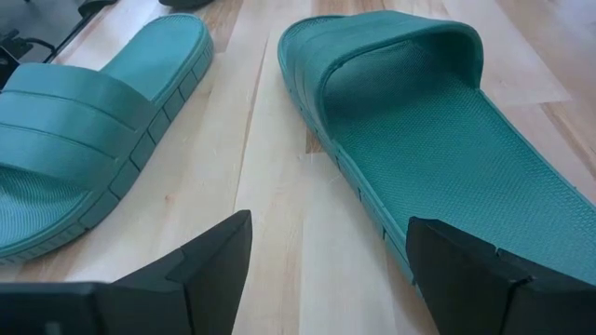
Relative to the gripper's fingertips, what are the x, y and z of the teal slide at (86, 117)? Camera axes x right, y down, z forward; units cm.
(-14.6, -5.1, 8.1)
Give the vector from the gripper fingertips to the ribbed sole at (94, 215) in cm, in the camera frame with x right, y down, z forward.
(-14.2, 1.1, 8.3)
